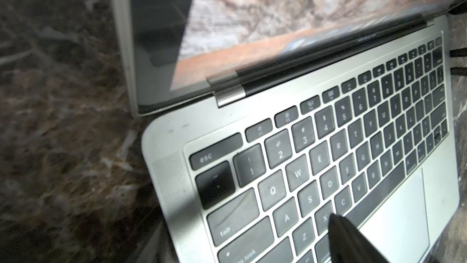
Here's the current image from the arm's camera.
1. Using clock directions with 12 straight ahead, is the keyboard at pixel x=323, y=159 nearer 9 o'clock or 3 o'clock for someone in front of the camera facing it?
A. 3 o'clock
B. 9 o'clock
B. 9 o'clock
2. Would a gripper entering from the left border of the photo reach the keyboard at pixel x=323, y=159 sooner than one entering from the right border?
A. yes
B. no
B. no
